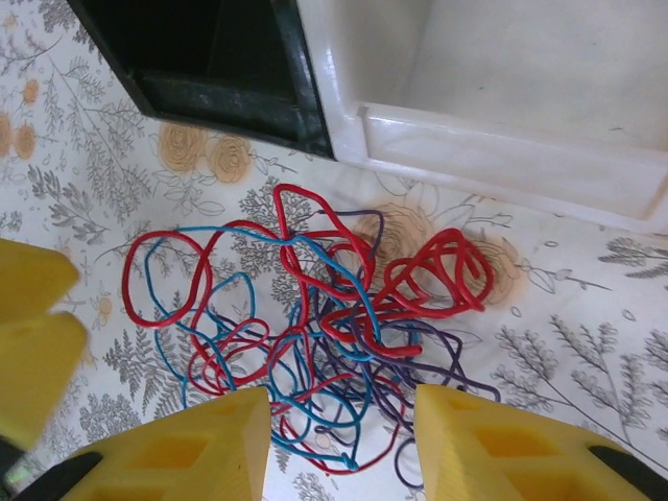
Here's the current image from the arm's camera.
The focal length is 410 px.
Is the point at (204, 80) at a shallower depth than the point at (124, 97)? Reply YES or NO.
=> YES
Which is at a greater distance from the camera, the point at (188, 421) or the point at (219, 211)? Answer in a sentence.
=> That's the point at (219, 211).
Tell me how far into the scene the point at (331, 290) sits, measured from the camera. Tell me briefly.
=> Looks like 0.179 metres.
